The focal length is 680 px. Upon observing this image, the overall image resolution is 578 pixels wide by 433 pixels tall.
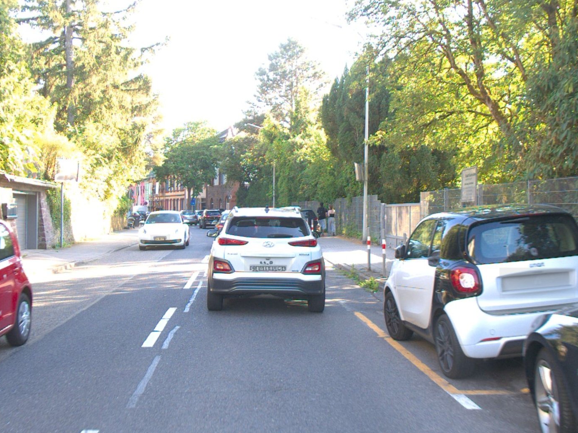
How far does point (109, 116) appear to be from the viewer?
36472 mm

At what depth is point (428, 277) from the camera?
280 inches

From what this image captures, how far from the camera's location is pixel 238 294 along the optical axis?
9.63 metres

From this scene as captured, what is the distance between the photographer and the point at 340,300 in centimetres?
1217

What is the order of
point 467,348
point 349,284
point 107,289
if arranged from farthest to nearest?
1. point 349,284
2. point 107,289
3. point 467,348

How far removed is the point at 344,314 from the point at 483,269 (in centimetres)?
427

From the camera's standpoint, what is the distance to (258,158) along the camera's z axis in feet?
217

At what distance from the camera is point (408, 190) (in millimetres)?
28172

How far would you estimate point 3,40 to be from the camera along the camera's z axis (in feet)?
43.5

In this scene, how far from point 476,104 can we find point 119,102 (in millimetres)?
24256

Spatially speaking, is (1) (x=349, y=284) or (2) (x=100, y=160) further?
(2) (x=100, y=160)

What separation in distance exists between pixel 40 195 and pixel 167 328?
57.7ft

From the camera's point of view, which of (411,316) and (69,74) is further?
(69,74)

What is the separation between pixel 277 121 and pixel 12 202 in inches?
1423

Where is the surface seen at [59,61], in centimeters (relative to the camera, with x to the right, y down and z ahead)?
(-1296, -834, 3763)

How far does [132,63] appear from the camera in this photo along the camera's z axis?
37.8 metres

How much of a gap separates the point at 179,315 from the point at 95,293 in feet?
11.8

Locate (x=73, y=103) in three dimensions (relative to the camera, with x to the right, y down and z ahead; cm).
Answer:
(-1086, -543, 3365)

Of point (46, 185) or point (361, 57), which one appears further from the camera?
point (46, 185)

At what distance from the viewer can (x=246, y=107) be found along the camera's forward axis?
65.1m

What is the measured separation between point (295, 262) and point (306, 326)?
0.95 meters

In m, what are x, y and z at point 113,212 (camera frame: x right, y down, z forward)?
(-11.16, -0.25, 42.72)

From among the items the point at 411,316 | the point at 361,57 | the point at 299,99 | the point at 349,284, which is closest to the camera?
the point at 411,316
